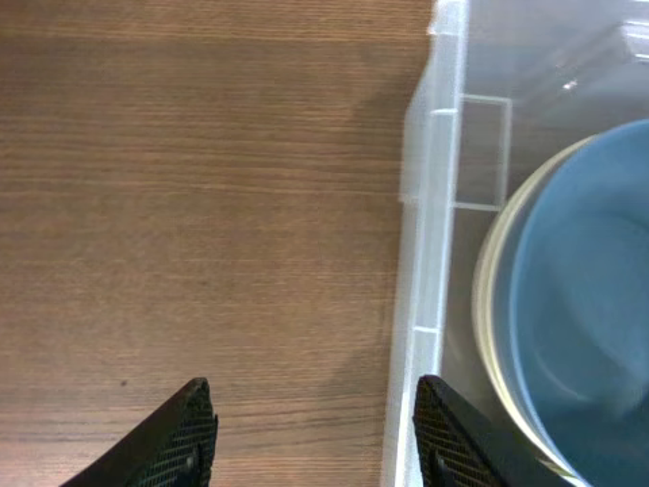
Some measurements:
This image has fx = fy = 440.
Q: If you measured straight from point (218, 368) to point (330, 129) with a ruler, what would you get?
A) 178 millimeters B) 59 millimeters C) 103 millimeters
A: A) 178 millimeters
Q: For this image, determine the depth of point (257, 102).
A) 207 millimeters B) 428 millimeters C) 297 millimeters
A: C) 297 millimeters
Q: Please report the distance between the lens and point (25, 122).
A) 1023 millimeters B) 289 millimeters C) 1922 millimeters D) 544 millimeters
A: B) 289 millimeters
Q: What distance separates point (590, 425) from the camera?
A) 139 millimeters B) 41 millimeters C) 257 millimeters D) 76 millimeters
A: C) 257 millimeters
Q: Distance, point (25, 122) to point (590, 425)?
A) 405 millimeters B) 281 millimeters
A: A) 405 millimeters
